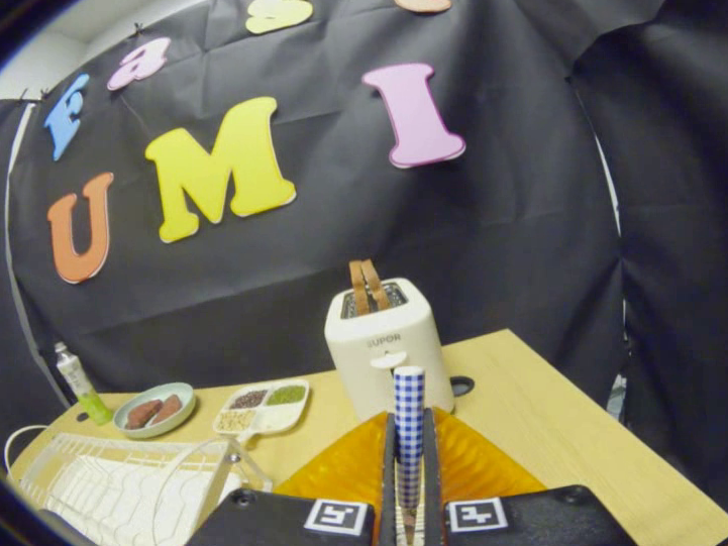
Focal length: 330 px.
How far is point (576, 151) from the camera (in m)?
0.61
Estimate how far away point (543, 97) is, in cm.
58.3
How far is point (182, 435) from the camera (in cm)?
37.1
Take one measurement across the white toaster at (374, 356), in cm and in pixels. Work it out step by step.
Physical span ≈ 11.2 cm
Edges: (335, 366), (439, 340)
Apparent span = √((439 - 335)² + (366 - 340)²) = 107 px
